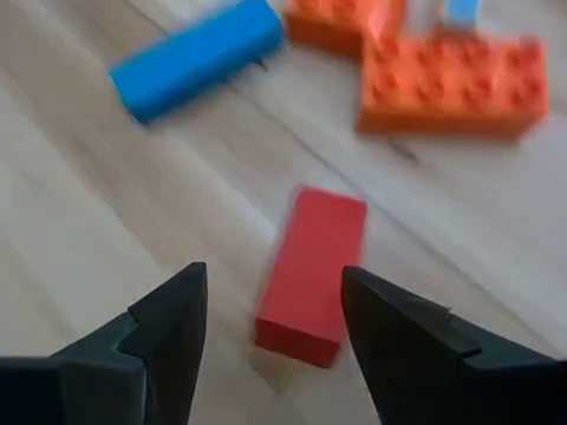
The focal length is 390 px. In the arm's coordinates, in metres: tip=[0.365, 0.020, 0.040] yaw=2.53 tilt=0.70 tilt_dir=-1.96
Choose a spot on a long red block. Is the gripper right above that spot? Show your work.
Long red block: pixel (300, 326)
Going straight down, the gripper lands at: (282, 288)
Error right in the picture ≈ 0.006 m
Error up in the picture ≈ -0.012 m
Picture right, in the arm's axes = (cos(yaw), sin(yaw)) = (cos(2.53), sin(2.53)) = (-0.819, 0.574)
Picture up, in the arm's axes = (-sin(yaw), cos(yaw)) = (-0.574, -0.819)
Move = error right · picture right + error up · picture up = 0.006 · (-0.819, 0.574) + (-0.012) · (-0.574, -0.819) = (0.002, 0.013) m
Target = tip + move = (0.365, 0.020) + (0.002, 0.013) = (0.367, 0.033) m
Length of the move = √(0.002² + 0.013²) = 0.013 m
Lined up (within 0.02 m)? 0.013 < 0.02, so yes
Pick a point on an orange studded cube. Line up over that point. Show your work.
Orange studded cube: pixel (447, 86)
Going straight down, the gripper lands at: (282, 288)
Error right in the picture ≈ 0.063 m
Error up in the picture ≈ 0.075 m
Picture right, in the arm's axes = (cos(yaw), sin(yaw)) = (cos(2.53), sin(2.53)) = (-0.819, 0.574)
Picture up, in the arm's axes = (-sin(yaw), cos(yaw)) = (-0.574, -0.819)
Move = error right · picture right + error up · picture up = 0.063 · (-0.819, 0.574) + 0.075 · (-0.574, -0.819) = (-0.095, -0.025) m
Target = tip + move = (0.365, 0.020) + (-0.095, -0.025) = (0.270, -0.005) m
Length of the move = √((-0.095)² + (-0.025)²) = 0.098 m
Lined up to begin with (within 0.02 m)? 0.098 ≥ 0.02, so no
